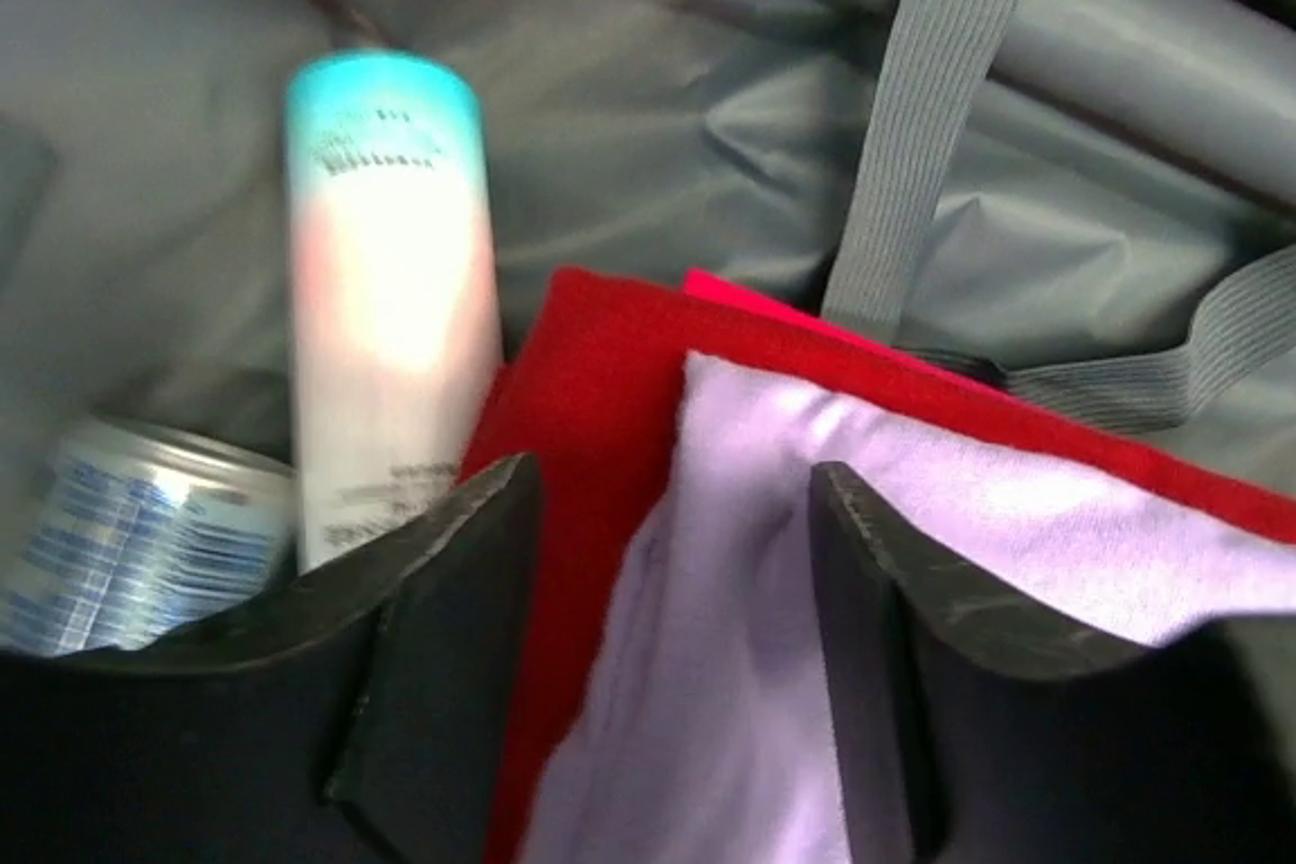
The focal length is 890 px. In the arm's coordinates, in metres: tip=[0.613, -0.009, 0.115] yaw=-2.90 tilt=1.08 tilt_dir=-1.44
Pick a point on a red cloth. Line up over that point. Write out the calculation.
Red cloth: at (588, 399)
Where the gripper would land: (671, 479)
Gap right in the image ≈ -0.014 m
Gap up in the image ≈ 0.014 m
Image right, in the arm's axes = (cos(yaw), sin(yaw)) = (cos(-2.90), sin(-2.90)) = (-0.971, -0.239)
Image up, in the arm's axes = (-sin(yaw), cos(yaw)) = (0.239, -0.971)
Move = gap right × image right + gap up × image up = -0.014 × (-0.971, -0.239) + 0.014 × (0.239, -0.971) = (0.017, -0.010) m
Target = tip + move = (0.613, -0.009) + (0.017, -0.010) = (0.630, -0.019) m
Distance to move = √(0.017² + (-0.010)²) = 0.01972 m
Lined up already (within 0.02 m)? 0.01972 < 0.02, so yes
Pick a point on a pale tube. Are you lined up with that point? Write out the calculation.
Pale tube: at (392, 253)
Where the gripper would land: (671, 479)
Gap right in the image ≈ -0.054 m
Gap up in the image ≈ 0.049 m
Image right, in the arm's axes = (cos(yaw), sin(yaw)) = (cos(-2.90), sin(-2.90)) = (-0.971, -0.239)
Image up, in the arm's axes = (-sin(yaw), cos(yaw)) = (0.239, -0.971)
Move = gap right × image right + gap up × image up = -0.054 × (-0.971, -0.239) + 0.049 × (0.239, -0.971) = (0.064, -0.035) m
Target = tip + move = (0.613, -0.009) + (0.064, -0.035) = (0.677, -0.044) m
Distance to move = √(0.064² + (-0.035)²) = 0.073 m
Lined up (within 0.02 m)? 0.073 ≥ 0.02, so no
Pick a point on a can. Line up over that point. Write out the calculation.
Can: at (167, 523)
Where the gripper would land: (671, 479)
Gap right in the image ≈ -0.093 m
Gap up in the image ≈ -0.007 m
Image right, in the arm's axes = (cos(yaw), sin(yaw)) = (cos(-2.90), sin(-2.90)) = (-0.971, -0.239)
Image up, in the arm's axes = (-sin(yaw), cos(yaw)) = (0.239, -0.971)
Move = gap right × image right + gap up × image up = -0.093 × (-0.971, -0.239) + (-0.007) × (0.239, -0.971) = (0.089, 0.029) m
Target = tip + move = (0.613, -0.009) + (0.089, 0.029) = (0.702, 0.020) m
Distance to move = √(0.089² + 0.029²) = 0.094 m
Lined up already (within 0.02 m)? 0.094 ≥ 0.02, so no
